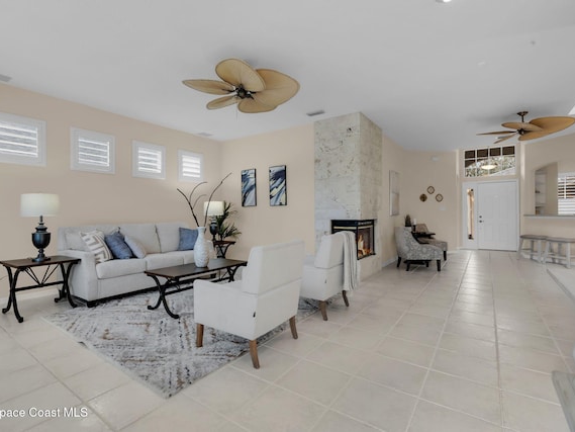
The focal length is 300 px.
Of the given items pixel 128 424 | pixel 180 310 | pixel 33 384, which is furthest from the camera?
pixel 180 310

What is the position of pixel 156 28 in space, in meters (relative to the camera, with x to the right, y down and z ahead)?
(-1.23, -1.74, 2.72)

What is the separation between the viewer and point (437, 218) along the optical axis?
8552mm

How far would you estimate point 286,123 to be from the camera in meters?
5.66

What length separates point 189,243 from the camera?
16.8ft

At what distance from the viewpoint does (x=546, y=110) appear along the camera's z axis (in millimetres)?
5098

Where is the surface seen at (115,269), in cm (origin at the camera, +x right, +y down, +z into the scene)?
(-223, 70, 376)

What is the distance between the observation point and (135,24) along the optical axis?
8.71ft

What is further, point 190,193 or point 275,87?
point 190,193

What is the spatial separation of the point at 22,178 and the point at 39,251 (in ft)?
3.94

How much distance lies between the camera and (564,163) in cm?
695

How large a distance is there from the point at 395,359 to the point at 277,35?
3057 mm

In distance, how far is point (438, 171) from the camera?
849cm

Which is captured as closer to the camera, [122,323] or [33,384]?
[33,384]

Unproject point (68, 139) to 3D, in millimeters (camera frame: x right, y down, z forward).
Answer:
(-3300, -1153, 4325)

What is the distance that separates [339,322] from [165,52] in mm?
3418

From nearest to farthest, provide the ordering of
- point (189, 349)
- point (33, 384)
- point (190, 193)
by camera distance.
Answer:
point (33, 384)
point (189, 349)
point (190, 193)

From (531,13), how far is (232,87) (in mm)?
2675

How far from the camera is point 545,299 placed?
4.08 m

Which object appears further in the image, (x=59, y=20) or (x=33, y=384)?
(x=59, y=20)

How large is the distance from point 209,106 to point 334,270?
8.03 feet

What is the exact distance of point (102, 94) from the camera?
4130 mm

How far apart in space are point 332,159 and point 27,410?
4.83 metres
